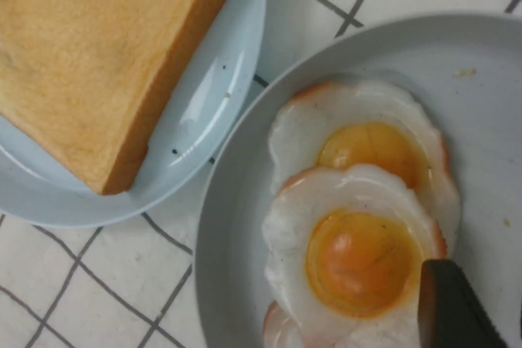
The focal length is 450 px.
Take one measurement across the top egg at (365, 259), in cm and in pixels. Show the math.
Real span: about 6.1 cm
Opposite edges: (267, 259), (426, 259)
Span in the image = 426 - 267 = 159 px
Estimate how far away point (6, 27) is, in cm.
19.4
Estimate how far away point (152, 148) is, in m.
0.196
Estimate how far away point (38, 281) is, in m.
0.220
